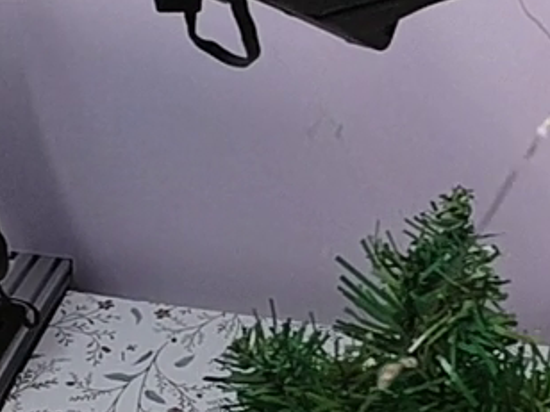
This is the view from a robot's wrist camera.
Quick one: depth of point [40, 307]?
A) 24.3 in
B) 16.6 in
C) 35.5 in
A) 24.3 in
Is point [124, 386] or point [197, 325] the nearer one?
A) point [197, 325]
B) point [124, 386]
B) point [124, 386]
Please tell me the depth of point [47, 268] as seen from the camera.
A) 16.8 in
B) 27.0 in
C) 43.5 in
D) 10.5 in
B) 27.0 in
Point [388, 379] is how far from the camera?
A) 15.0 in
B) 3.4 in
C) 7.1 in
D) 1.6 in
C) 7.1 in
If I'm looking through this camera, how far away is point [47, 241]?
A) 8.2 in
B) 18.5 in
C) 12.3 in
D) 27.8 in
D) 27.8 in
